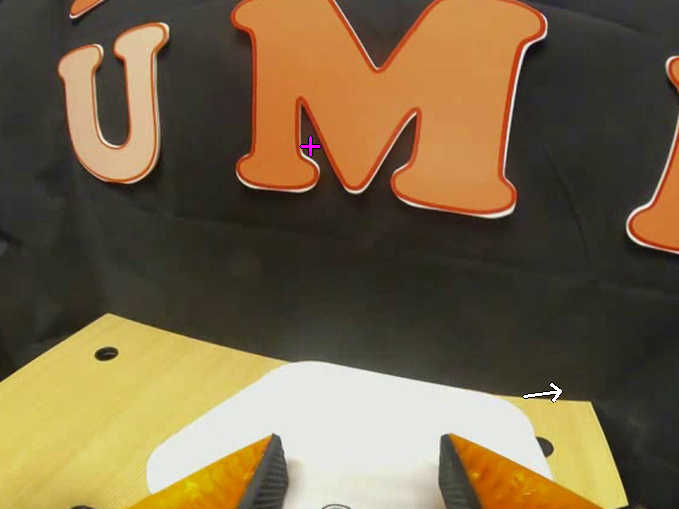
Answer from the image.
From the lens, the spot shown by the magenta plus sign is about 420 mm away.
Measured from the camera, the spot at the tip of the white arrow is 524 mm away.
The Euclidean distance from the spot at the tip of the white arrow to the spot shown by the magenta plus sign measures 570 mm.
